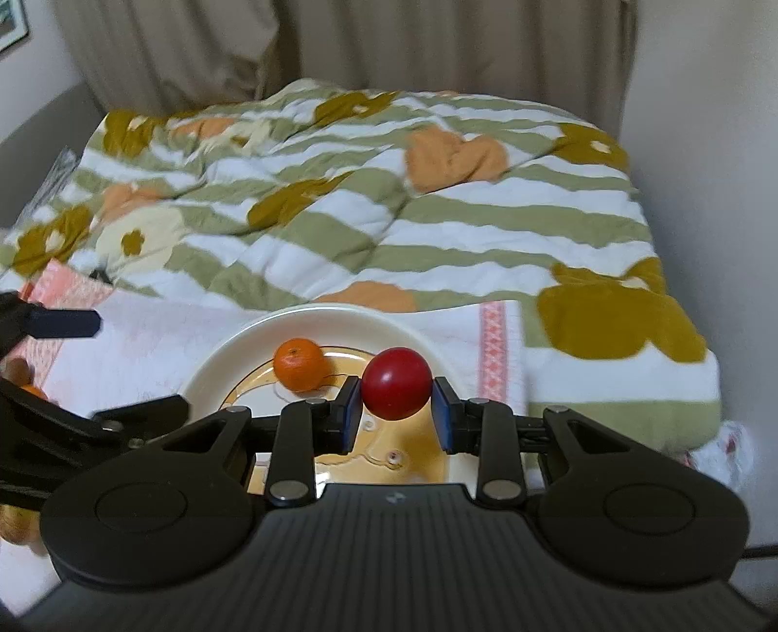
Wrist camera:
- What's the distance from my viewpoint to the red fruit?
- 13.4 cm
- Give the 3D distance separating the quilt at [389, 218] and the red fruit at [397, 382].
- 52.7 cm
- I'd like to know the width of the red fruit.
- 3.0 cm
